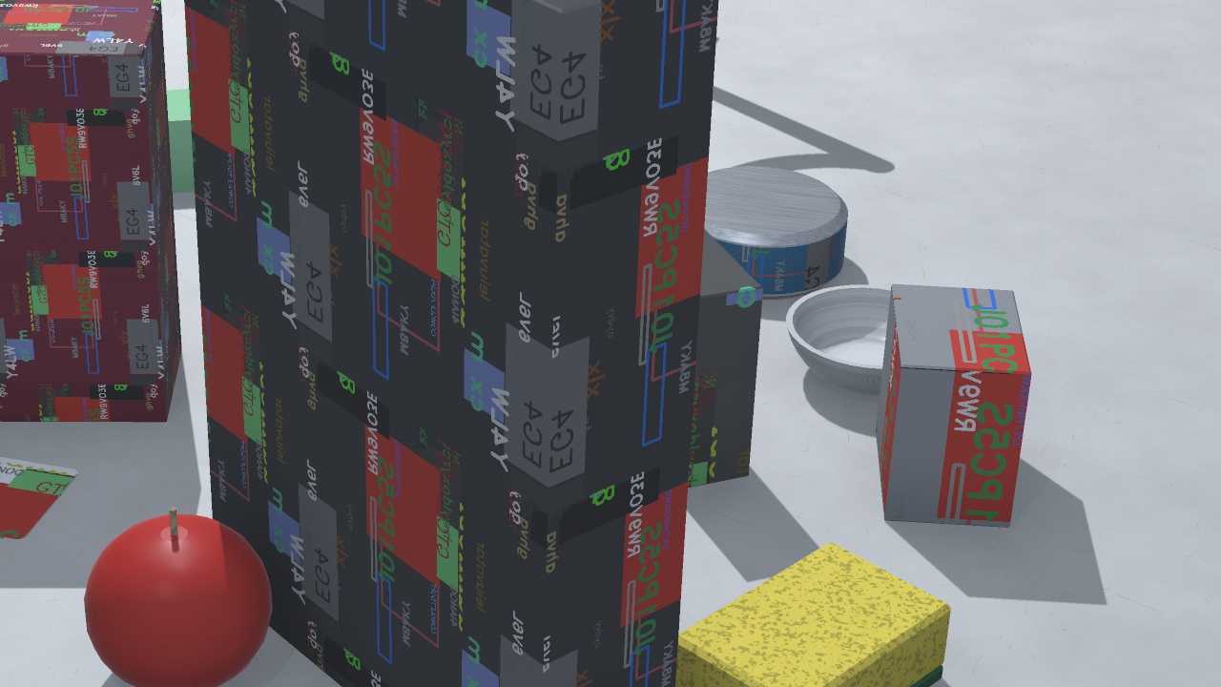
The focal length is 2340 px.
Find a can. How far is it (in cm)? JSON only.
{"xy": [777, 227], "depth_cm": 111.4}
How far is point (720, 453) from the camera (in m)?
0.972
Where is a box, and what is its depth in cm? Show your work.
Location: (951, 405)
Opposite edges: (946, 523), (960, 287)
Apparent size = sqrt((960 - 946)^2 + (523 - 287)^2) = 236 px
True size ≈ 9.9 cm
Distance = focal length * true size / apparent size = 2340 * 9.9 / 236 = 98.2 cm
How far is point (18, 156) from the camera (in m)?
0.941
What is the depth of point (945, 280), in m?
1.149
